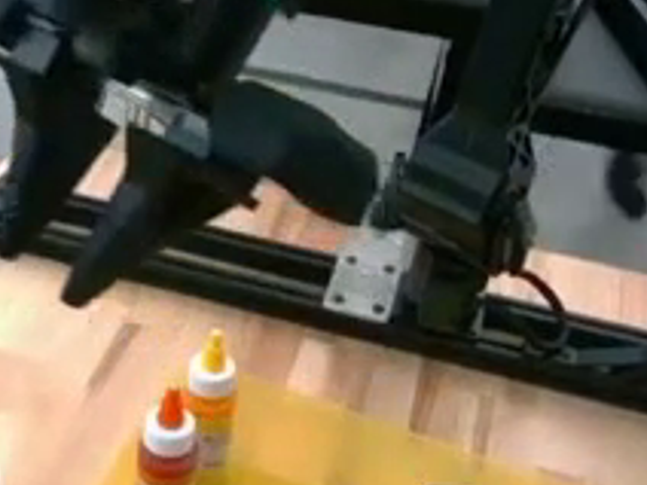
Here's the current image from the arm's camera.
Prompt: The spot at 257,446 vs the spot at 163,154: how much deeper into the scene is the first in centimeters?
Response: 28 centimeters.

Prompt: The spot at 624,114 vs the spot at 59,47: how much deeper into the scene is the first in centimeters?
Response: 64 centimeters.

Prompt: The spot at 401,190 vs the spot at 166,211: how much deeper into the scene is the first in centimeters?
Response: 34 centimeters.

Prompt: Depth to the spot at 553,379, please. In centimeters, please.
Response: 75 centimeters.

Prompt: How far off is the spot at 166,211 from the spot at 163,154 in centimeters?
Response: 3 centimeters.

